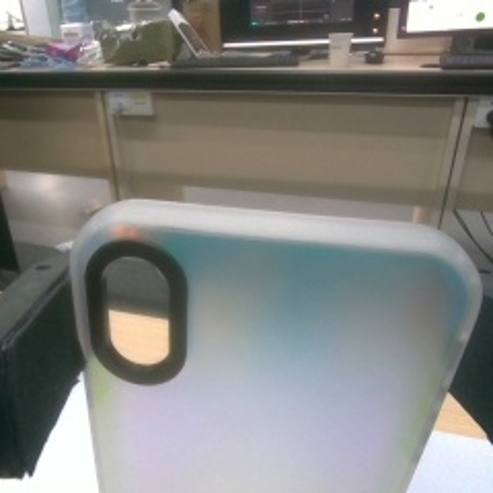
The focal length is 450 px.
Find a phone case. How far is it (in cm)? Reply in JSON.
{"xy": [323, 305], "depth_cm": 7.7}
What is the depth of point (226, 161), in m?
1.616
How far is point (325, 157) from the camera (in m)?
1.511
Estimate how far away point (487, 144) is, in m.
1.323
